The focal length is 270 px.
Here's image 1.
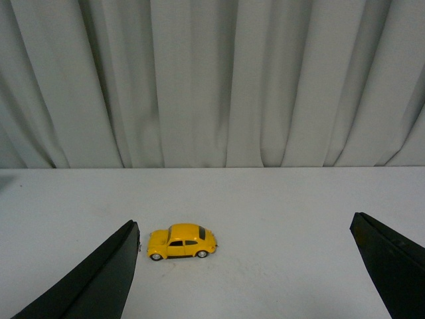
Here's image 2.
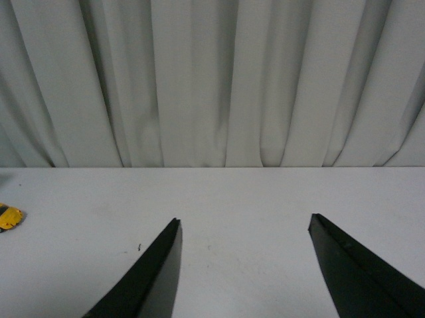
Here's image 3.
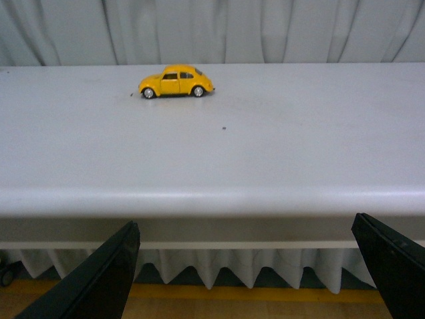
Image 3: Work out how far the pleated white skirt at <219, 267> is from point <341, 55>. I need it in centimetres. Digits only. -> 66.9
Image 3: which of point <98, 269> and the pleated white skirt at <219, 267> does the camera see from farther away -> pleated white skirt at <219, 267>
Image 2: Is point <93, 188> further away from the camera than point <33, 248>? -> Yes
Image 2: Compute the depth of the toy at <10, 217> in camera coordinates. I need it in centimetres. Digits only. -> 43.9
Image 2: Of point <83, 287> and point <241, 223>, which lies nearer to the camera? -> point <83, 287>
